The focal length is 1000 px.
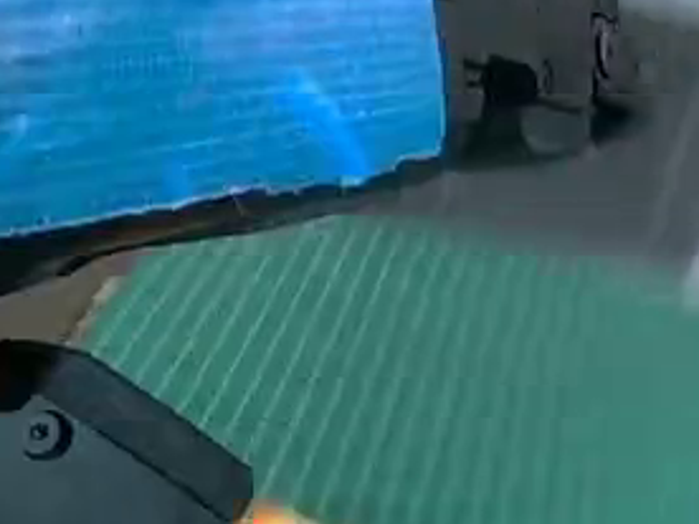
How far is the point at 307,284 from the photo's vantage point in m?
0.391

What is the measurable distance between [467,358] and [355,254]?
72 millimetres

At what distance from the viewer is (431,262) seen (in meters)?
0.410

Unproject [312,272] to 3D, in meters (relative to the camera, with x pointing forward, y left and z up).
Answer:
(0.399, 0.014, -0.005)

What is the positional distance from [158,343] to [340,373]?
0.065m

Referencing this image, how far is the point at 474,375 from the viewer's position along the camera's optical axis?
0.357 m

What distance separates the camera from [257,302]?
38.1cm

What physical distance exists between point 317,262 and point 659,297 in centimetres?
14.1

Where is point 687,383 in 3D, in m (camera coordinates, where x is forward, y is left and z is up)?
(0.362, -0.127, -0.046)

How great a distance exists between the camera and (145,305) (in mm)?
375

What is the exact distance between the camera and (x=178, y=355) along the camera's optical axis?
35.4cm

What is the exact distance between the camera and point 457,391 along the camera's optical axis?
1.149 feet

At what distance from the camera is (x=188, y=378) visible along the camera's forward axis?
345mm

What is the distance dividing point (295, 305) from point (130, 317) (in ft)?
0.196

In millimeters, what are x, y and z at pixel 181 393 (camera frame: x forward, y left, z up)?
(340, 56, -45)

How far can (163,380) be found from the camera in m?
0.344

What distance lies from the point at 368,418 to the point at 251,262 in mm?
94
